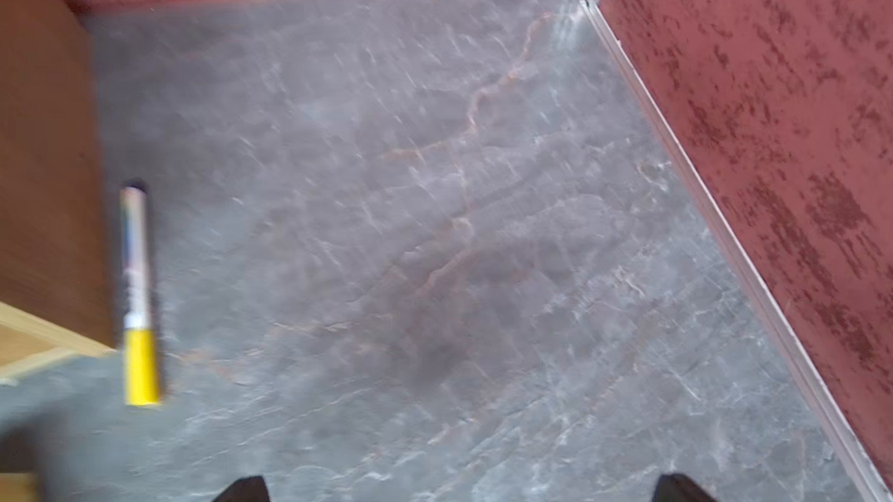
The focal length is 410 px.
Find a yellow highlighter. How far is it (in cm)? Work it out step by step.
Position in the image: (138, 323)
Edges: (133, 183), (142, 405)
Span in pixels = sqrt((142 - 133)^2 + (405 - 183)^2) = 222 px
True span ≈ 13.7 cm
Depth = focal length * true span / span in pixels = 410 * 13.7 / 222 = 25.3 cm
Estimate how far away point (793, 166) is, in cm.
30.1
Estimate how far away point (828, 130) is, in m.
0.275
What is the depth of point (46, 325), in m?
0.196
